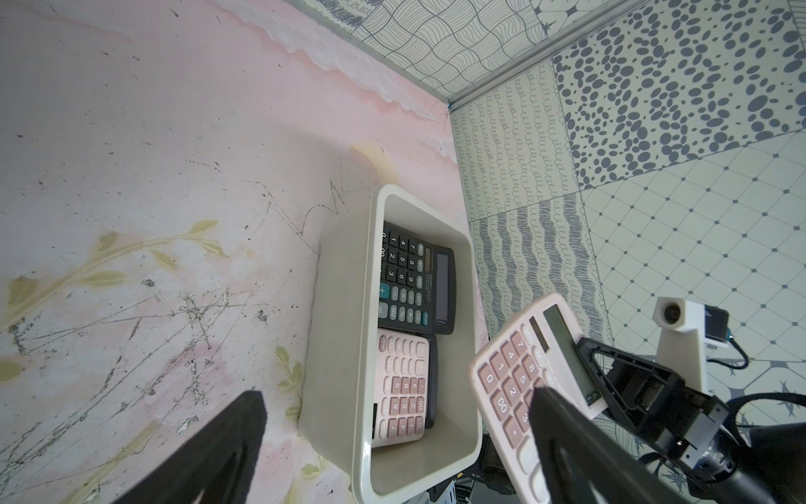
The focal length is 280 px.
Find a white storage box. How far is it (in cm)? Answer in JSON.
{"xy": [396, 471], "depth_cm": 28.6}
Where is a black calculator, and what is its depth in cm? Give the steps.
Location: (418, 268)
Opposite edges: (416, 332), (419, 238)
Span in pixels = √((419 − 416)² + (332 − 238)²) = 94 px
Actual span ≈ 12.0 cm
Depth = focal length × actual span / span in pixels = 280 × 12.0 / 94 = 35.7 cm
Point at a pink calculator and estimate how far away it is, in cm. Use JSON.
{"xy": [530, 358], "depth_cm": 25.7}
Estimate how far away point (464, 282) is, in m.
0.433
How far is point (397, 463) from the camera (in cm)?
30.1
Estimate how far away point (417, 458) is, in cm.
31.8
